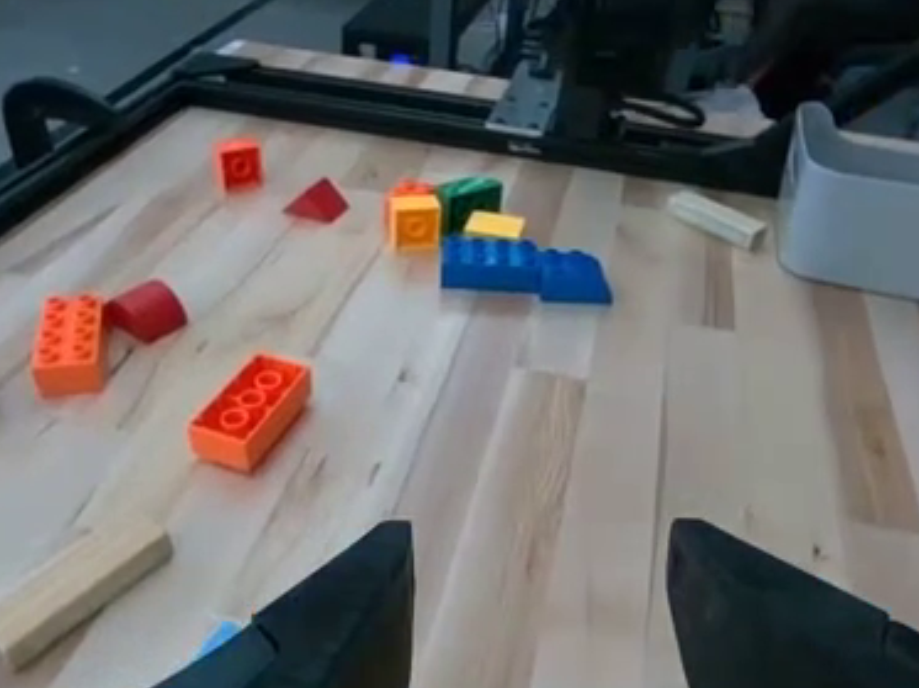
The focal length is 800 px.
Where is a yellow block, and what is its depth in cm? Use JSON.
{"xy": [489, 225], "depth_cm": 55.1}
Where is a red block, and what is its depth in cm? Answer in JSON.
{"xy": [144, 311], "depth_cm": 45.5}
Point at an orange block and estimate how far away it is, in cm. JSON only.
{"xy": [247, 417], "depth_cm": 38.4}
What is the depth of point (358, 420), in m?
0.422
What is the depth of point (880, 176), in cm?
63.3
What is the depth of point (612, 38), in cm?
61.5
